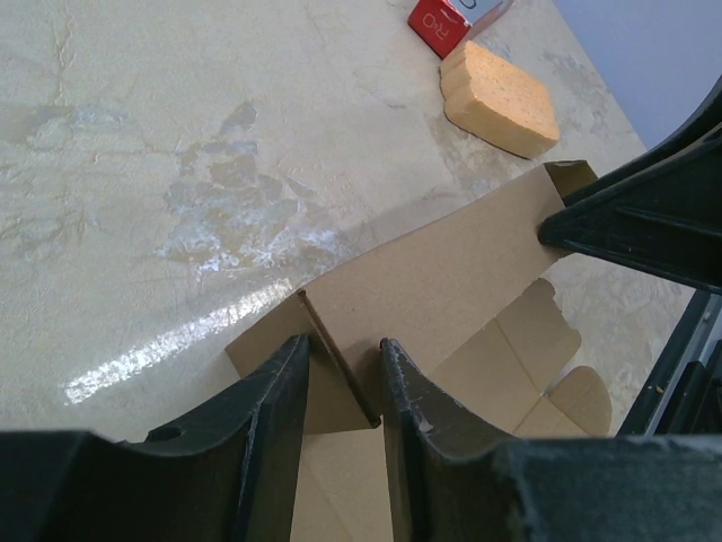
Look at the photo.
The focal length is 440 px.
Input: The spot at pixel 271,491 and the spot at pixel 652,57: which is further from the camera?
Output: the spot at pixel 652,57
Input: The spot at pixel 272,366 and the spot at pixel 686,87: which is further from the camera?
Output: the spot at pixel 686,87
Input: The spot at pixel 642,395 and the spot at pixel 703,341: which is further from the camera?
Output: the spot at pixel 703,341
Input: Distance of the spot at pixel 494,401 from the lens?
Output: 29.0 centimeters
